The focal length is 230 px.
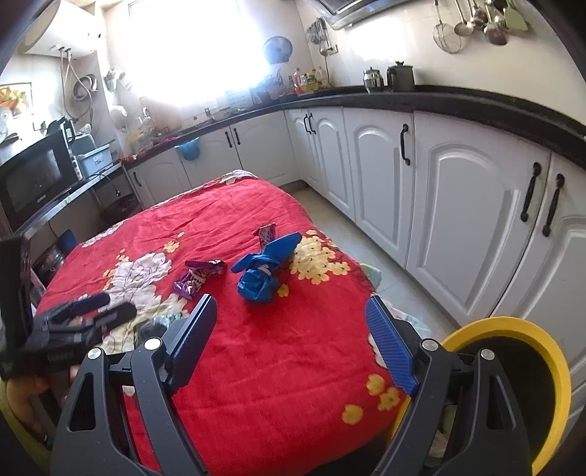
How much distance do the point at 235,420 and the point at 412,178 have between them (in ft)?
2.297

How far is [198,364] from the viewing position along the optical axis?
0.624 ft

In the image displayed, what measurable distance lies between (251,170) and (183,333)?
165.3 cm

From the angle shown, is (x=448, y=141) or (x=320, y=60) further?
(x=320, y=60)

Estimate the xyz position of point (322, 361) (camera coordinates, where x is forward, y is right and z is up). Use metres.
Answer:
(0.172, 0.027, -0.104)

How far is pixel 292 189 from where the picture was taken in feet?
5.858

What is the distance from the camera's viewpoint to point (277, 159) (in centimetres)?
163.3

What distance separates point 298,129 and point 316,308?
1386 mm

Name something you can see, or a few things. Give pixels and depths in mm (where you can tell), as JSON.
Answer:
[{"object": "blue wad", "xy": [262, 273], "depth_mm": 250}, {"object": "yellow-rimmed bin", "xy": [513, 325]}]

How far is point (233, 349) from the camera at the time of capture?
0.661ft

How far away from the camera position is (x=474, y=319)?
46.9 cm

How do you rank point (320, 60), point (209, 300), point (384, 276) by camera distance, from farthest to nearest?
point (320, 60), point (384, 276), point (209, 300)

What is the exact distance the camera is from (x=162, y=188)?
146.0cm

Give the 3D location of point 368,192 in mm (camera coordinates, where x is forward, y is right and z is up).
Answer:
(889, 322, 200)

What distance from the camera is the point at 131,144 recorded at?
1.527 metres

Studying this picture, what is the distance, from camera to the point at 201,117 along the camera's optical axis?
5.711 ft

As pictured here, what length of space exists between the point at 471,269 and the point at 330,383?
1.797 ft

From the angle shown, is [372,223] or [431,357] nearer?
[431,357]
